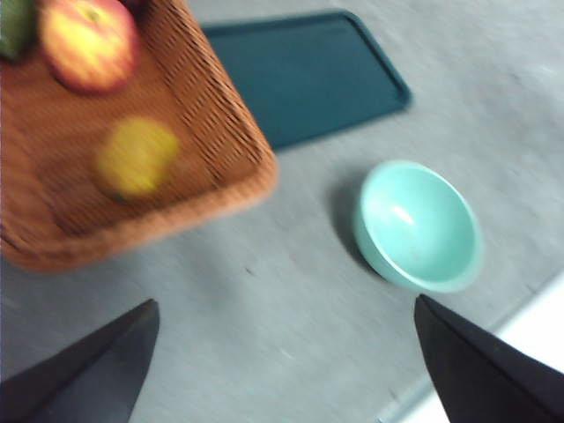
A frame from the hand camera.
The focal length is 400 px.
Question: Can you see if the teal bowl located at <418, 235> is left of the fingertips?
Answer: No

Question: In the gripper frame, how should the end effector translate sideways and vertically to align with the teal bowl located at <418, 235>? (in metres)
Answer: right 0.13 and down 0.10

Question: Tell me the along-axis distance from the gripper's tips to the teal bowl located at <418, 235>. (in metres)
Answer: 0.27

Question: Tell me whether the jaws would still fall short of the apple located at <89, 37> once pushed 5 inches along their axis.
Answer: Yes

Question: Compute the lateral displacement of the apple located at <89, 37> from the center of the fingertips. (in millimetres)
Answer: left 148

